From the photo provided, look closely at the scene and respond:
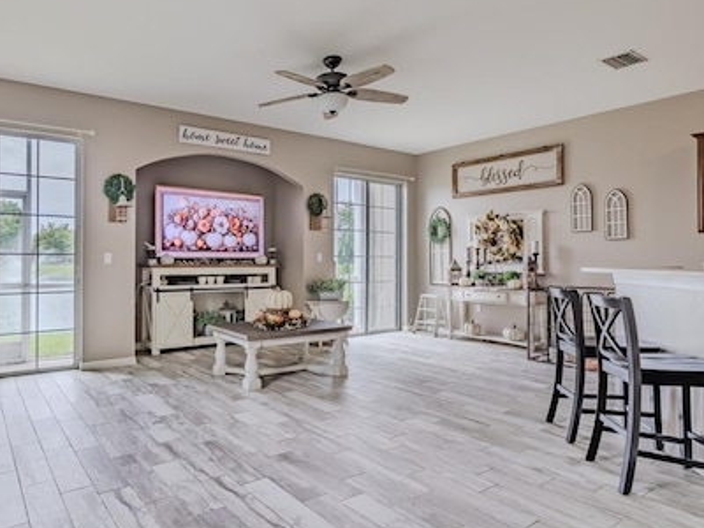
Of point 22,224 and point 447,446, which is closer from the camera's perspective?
point 447,446

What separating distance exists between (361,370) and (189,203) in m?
3.05

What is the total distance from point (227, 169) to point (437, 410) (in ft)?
14.8

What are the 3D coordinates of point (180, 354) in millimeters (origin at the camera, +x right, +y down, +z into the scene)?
(-2099, 1100, 5672)

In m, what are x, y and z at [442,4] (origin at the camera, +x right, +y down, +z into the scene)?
(0.58, -1.75, 3.41)

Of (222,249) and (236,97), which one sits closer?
(236,97)

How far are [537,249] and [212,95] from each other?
4510 millimetres

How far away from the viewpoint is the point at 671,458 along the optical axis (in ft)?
8.56

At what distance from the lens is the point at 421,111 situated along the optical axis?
5.84 meters

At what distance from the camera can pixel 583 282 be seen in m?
6.45

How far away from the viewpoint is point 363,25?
3.63 meters

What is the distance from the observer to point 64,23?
10.9ft

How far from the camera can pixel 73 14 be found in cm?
321

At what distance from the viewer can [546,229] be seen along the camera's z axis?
6.74 meters

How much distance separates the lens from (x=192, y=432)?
313 centimetres

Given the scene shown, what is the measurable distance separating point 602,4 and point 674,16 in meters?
0.64

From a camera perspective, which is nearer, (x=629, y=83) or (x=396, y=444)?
(x=396, y=444)

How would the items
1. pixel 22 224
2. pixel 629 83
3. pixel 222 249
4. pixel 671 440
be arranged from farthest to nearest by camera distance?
pixel 222 249 > pixel 629 83 > pixel 22 224 > pixel 671 440

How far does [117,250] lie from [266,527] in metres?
3.87

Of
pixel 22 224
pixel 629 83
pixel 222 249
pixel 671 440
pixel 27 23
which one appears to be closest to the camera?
pixel 671 440

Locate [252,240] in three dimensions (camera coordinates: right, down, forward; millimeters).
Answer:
(-1417, -333, 6672)

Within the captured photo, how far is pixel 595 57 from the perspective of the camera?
449 centimetres

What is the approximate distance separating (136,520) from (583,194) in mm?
6032
